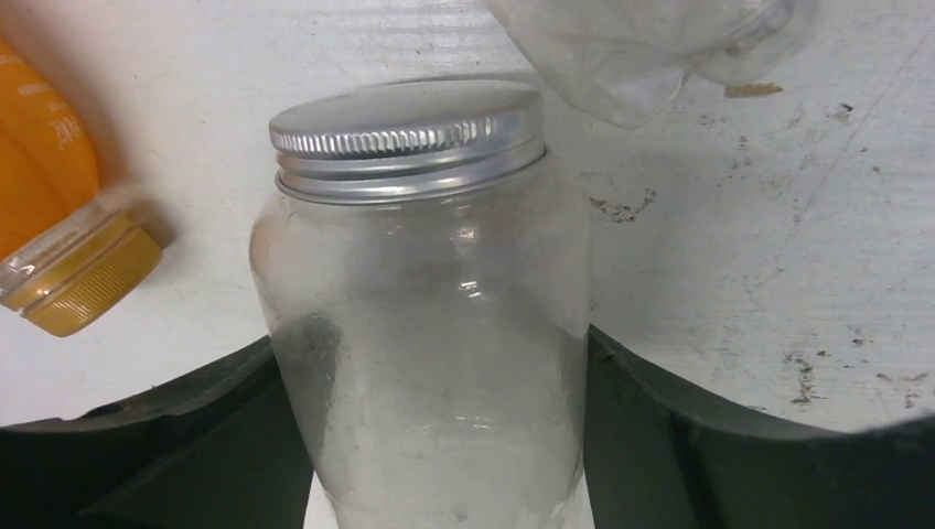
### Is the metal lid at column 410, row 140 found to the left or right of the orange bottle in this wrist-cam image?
right

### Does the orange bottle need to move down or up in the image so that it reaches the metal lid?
up

